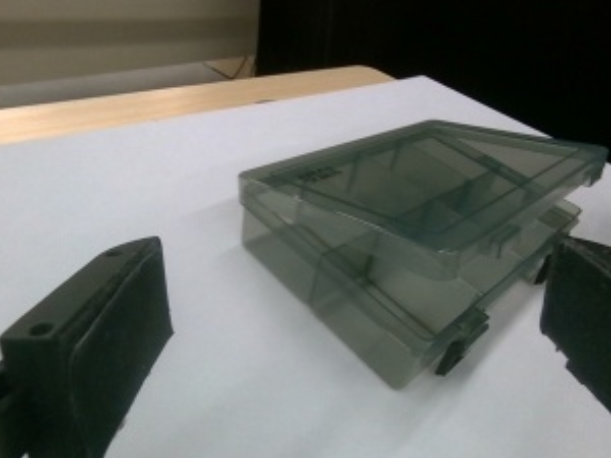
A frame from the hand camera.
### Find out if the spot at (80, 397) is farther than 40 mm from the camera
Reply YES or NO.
YES.

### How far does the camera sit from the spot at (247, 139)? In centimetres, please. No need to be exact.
37 cm.

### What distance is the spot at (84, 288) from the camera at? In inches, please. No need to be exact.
3 in.

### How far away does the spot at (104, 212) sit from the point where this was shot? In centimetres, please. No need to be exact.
27 cm.

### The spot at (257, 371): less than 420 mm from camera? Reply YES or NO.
YES.

